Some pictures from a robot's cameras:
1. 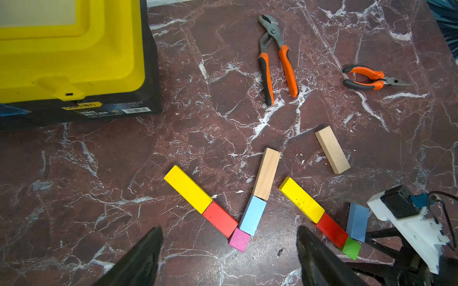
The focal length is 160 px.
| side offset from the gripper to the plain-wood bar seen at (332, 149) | 0.213 m to the right |
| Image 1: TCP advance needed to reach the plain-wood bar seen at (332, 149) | 0.224 m |
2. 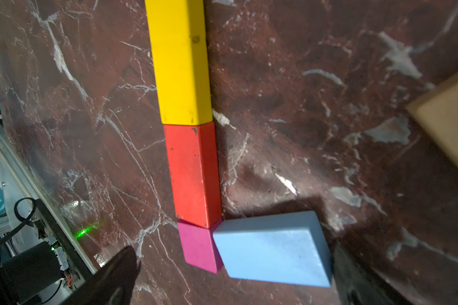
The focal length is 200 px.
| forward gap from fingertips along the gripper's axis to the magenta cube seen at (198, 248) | 0.026 m |
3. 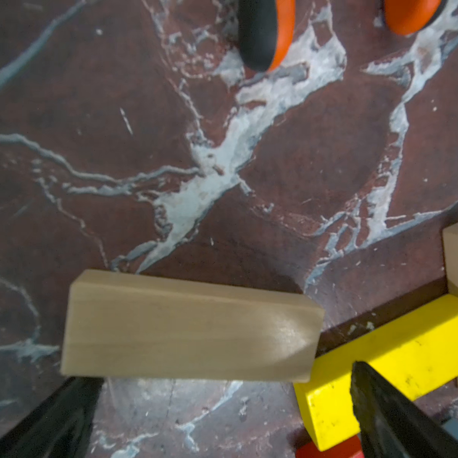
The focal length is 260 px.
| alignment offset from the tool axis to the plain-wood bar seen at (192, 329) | 0.011 m to the left, 0.019 m up |
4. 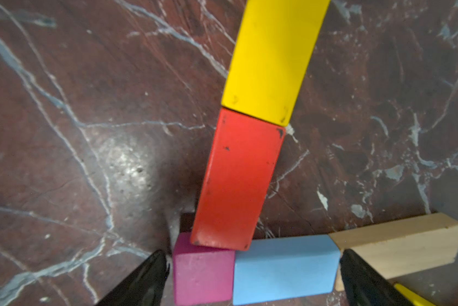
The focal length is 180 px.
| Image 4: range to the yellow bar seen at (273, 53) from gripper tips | 0.090 m |
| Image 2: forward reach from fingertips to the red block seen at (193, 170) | 0.035 m |
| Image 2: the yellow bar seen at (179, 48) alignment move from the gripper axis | 0.028 m to the left, 0.082 m up |
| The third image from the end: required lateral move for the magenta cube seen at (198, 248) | left |
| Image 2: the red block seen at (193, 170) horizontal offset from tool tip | 0.024 m to the left |
